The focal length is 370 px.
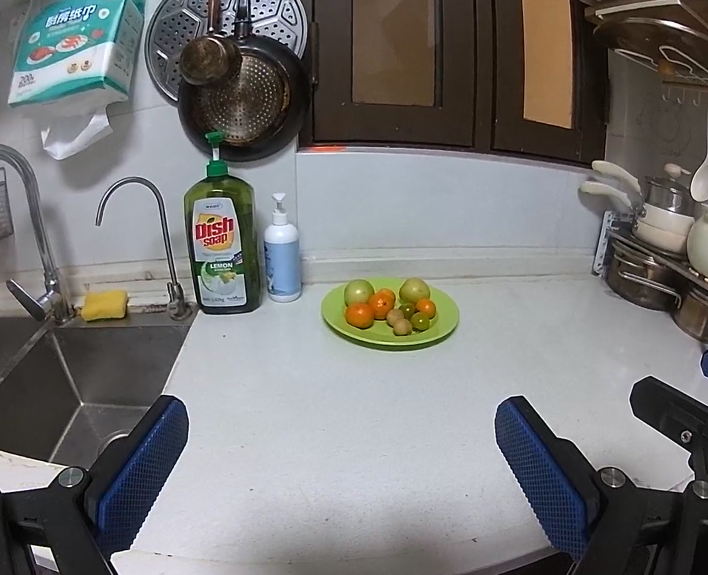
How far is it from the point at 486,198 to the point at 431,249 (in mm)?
159

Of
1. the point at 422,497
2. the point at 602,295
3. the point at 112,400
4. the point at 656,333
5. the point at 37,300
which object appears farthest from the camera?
the point at 602,295

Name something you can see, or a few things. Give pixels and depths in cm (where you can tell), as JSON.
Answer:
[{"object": "white pump bottle", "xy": [284, 260], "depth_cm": 61.4}, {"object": "steel sink", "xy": [19, 384]}, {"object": "green plate", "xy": [440, 333], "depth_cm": 53.3}, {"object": "dish soap bottle", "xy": [222, 245], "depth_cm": 55.1}]

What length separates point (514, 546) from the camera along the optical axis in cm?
24.1

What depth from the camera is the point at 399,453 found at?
13.80 inches

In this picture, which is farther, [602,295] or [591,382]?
[602,295]

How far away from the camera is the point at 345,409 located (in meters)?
0.41

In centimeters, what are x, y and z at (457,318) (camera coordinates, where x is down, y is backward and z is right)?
(4.8, -57.2, 16.3)

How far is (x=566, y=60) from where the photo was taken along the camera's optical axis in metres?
0.67

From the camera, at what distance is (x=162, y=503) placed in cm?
26.9

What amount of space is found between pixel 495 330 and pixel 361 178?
35.9 cm

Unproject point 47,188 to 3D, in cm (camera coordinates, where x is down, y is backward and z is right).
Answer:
(-21.1, -56.4, -63.7)

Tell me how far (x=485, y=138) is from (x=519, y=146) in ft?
0.30

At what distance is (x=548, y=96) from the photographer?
70.9 cm

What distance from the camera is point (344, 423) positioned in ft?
1.28

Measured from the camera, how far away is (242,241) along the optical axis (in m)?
0.56

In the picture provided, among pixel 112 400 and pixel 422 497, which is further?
pixel 112 400

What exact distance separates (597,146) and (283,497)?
3.295 ft
